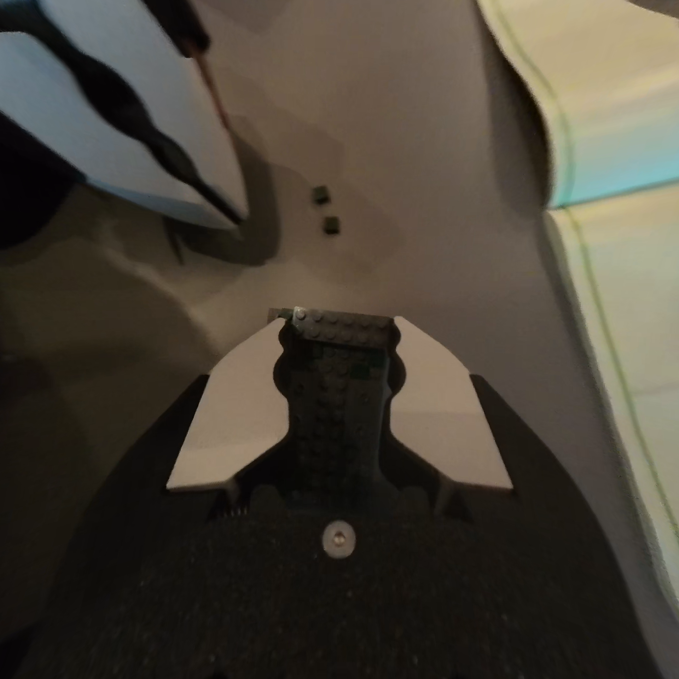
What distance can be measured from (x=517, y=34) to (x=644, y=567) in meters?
0.280

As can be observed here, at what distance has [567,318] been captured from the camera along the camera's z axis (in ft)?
0.483

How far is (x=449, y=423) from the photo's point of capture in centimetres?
7.5

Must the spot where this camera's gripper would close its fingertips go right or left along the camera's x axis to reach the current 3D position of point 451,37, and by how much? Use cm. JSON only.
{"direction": "right", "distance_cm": 6.7}

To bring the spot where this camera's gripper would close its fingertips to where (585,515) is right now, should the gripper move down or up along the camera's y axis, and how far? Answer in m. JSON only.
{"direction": "down", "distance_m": 0.043}

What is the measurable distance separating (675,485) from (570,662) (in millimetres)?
158

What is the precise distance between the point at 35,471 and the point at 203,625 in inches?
7.56

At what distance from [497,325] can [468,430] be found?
0.096 m

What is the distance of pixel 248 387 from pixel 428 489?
0.056 m

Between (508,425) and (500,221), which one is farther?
(500,221)

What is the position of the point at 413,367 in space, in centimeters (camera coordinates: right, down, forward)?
(2.5, 0.9, 9.5)

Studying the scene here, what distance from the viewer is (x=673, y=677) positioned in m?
0.125

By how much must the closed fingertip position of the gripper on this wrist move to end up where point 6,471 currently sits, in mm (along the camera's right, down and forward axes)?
(-185, 82, 15)

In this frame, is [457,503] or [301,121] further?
[301,121]

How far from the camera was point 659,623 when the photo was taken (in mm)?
128

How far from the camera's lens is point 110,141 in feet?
0.348

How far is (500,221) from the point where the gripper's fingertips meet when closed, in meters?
0.105

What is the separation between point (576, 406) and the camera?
14.2cm

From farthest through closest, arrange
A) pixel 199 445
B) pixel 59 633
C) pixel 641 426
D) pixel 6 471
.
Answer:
pixel 6 471 → pixel 641 426 → pixel 199 445 → pixel 59 633

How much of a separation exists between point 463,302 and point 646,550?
0.141 metres

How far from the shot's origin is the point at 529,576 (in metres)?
0.045

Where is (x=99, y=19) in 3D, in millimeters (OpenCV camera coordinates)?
(-77, -104, 92)

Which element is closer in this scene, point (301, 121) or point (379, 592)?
point (379, 592)

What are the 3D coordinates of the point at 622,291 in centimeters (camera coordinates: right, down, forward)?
(14.1, -2.4, 14.2)

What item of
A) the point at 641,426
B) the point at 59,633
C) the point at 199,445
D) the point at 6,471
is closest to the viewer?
the point at 59,633

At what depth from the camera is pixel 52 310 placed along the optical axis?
168 millimetres

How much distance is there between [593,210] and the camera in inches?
5.75
